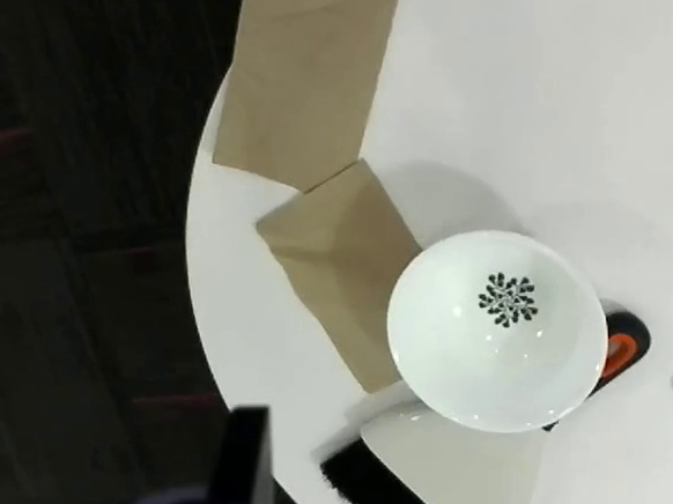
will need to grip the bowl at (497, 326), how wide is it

14 cm

